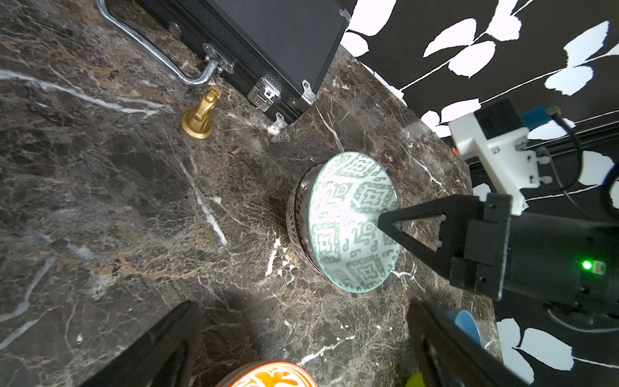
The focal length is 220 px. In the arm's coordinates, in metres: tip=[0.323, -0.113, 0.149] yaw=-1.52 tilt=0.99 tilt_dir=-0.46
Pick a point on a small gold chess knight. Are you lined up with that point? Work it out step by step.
Small gold chess knight: at (200, 116)
Going straight down, the gripper lands at: (214, 290)
Gap right in the image ≈ -0.041 m
Gap up in the image ≈ 0.130 m
Image right, in the arm's axes = (cos(yaw), sin(yaw)) = (cos(-1.52), sin(-1.52)) = (0.051, -0.999)
Image up, in the arm's axes = (-sin(yaw), cos(yaw)) = (0.999, 0.051)
Move = gap right × image right + gap up × image up = -0.041 × (0.051, -0.999) + 0.130 × (0.999, 0.051) = (0.128, 0.048) m
Goal = tip + move = (0.323, -0.113) + (0.128, 0.048) = (0.451, -0.065) m
Length of the move = √(0.128² + 0.048²) = 0.137 m
Lined up (within 0.02 m)? 0.137 ≥ 0.02, so no
